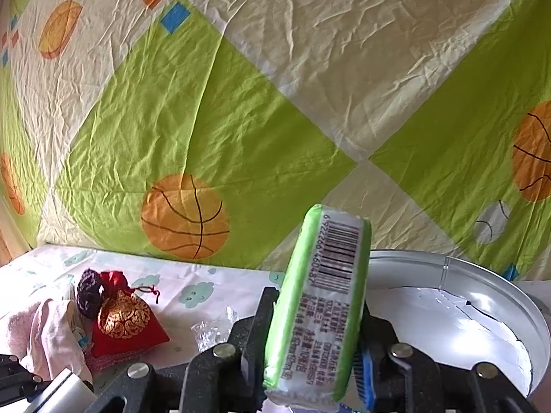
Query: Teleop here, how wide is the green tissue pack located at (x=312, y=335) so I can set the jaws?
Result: 2.7 cm
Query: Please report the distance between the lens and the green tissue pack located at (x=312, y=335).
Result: 8.0 cm
